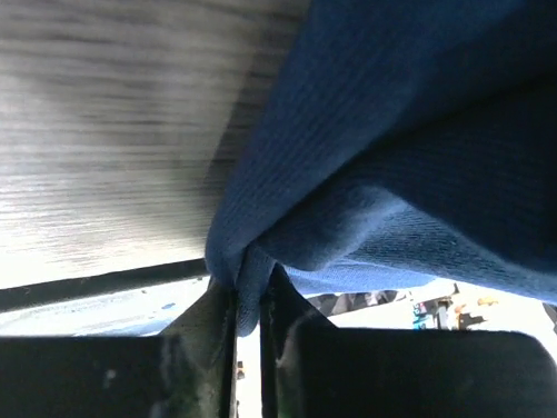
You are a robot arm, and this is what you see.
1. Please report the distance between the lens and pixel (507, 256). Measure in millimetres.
66
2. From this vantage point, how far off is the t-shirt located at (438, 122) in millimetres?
64
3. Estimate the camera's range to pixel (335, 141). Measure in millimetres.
61
